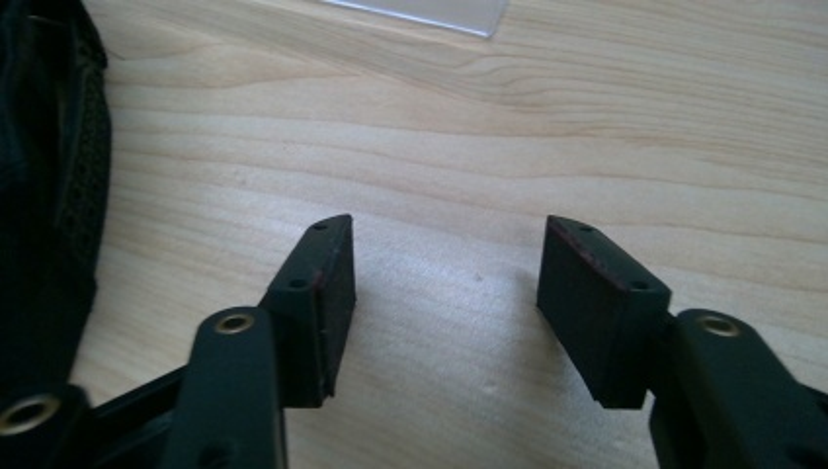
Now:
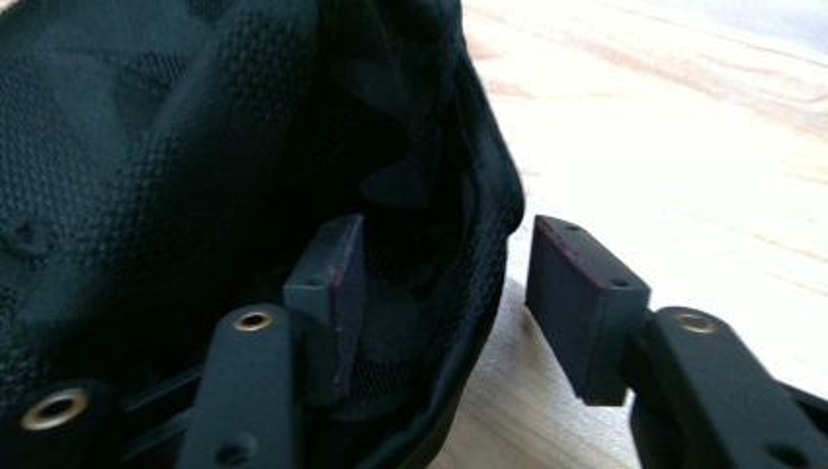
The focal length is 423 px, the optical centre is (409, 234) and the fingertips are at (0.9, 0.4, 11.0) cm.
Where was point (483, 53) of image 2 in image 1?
[168, 51]
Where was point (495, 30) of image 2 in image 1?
[183, 28]
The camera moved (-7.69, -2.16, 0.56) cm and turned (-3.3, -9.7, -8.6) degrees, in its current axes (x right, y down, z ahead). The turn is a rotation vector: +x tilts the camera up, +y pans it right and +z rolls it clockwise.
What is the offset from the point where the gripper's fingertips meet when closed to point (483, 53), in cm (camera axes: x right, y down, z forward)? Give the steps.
In image 1: (168, 51)
Lens distortion: small
With the camera's turn undone = (168, 51) rotated by (3.3, 9.7, 8.6) degrees = (279, 8)
Parallax in x = 279 − 483 = -204 px
Pixels from centre = 279 − 409 = -130 px
Depth = (focal length × move right − pixels from centre × move ahead) / parallax = (423 × (-7.69) − (-130) × 0.56) / (-204) = (-3252.87 − (-72.8)) / (-204) = -3180.07 / (-204) = 15.6 cm
Right of the camera = (x − centre x) × depth / focal length = (483 − 409) × 15.6 / 423 = 2.7 cm
Down from the camera = (y − centre y) × depth / focal length = (53 − 234) × 15.6 / 423 = -6.7 cm
Offset = (right, down, depth) − fingertips = (2.7, -6.7, 15.6) − (0.9, 0.4, 11.0) = (1.8, -7.1, 4.6) cm
Between the fingers? no
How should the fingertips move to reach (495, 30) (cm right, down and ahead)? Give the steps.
In image 1: (183, 28)
Lens distortion: small
With the camera's turn undone = (183, 28) rotated by (3.3, 9.7, 8.6) degrees = (295, -14)
Parallax in x = 295 − 495 = -200 px
Pixels from centre = 295 − 409 = -114 px
Depth = (focal length × move right − pixels from centre × move ahead) / parallax = (423 × (-7.69) − (-114) × 0.56) / (-200) = (-3252.87 − (-63.84)) / (-200) = -3189.03 / (-200) = 15.9 cm
Right of the camera = (x − centre x) × depth / focal length = (495 − 409) × 15.9 / 423 = 3.2 cm
Down from the camera = (y − centre y) × depth / focal length = (30 − 234) × 15.9 / 423 = -7.7 cm
Offset = (right, down, depth) − fingertips = (3.2, -7.7, 15.9) − (0.9, 0.4, 11.0) = (2.3, -8.1, 4.9) cm
Between the fingers? no
